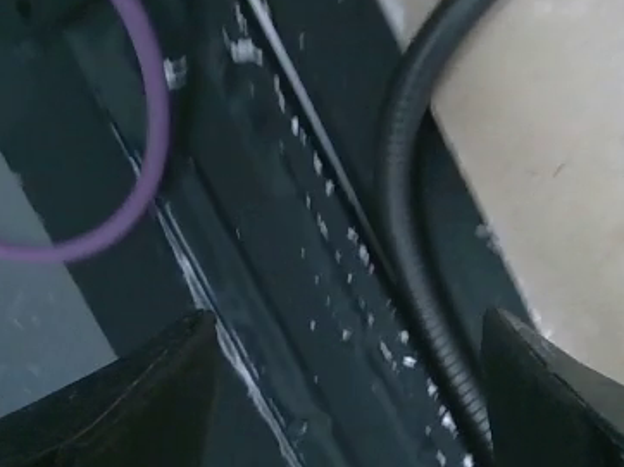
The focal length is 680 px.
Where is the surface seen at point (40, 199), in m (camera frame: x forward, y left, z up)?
(0.261, 0.102, 0.013)

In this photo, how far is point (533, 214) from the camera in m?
0.213

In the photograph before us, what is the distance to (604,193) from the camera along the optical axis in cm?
20.4

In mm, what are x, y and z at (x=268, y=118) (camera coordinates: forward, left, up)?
(229, 14, 39)

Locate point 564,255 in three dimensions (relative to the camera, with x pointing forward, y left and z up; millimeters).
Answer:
(213, -81, -7)

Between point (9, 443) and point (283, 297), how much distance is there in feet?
0.546

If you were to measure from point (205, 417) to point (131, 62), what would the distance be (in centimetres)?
14.2

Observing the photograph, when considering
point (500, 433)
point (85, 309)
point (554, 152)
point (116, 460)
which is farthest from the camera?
point (85, 309)

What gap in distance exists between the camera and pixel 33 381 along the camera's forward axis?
28.7 cm

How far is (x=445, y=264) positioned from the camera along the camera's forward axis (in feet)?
0.741

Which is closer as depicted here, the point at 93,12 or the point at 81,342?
the point at 93,12

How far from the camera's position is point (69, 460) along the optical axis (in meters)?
0.074

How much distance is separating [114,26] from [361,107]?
8.8 cm

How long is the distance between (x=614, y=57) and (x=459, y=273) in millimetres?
82

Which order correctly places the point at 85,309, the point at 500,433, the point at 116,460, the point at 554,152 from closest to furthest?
the point at 116,460 < the point at 500,433 < the point at 554,152 < the point at 85,309

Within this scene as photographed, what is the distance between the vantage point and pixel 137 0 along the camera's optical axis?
8.31 inches

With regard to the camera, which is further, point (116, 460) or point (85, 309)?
point (85, 309)

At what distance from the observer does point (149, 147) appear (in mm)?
226

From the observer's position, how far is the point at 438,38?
201 millimetres

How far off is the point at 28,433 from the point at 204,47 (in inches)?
6.67

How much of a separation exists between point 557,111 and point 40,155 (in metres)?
0.182

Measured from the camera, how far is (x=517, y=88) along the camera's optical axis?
20.5 cm

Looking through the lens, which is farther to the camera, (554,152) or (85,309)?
(85,309)
